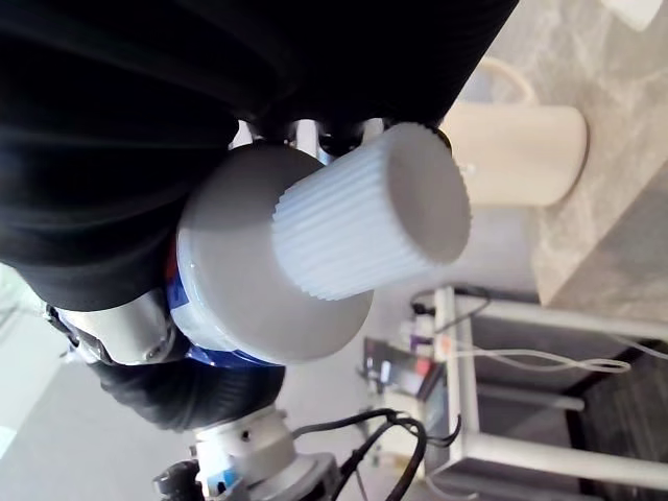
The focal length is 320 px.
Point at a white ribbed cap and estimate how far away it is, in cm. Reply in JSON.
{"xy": [376, 223], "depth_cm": 6.4}
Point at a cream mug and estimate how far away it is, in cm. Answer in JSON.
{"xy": [516, 151], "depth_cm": 22.8}
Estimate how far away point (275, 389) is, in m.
0.21
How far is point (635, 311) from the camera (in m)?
0.20
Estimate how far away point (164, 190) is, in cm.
6.6
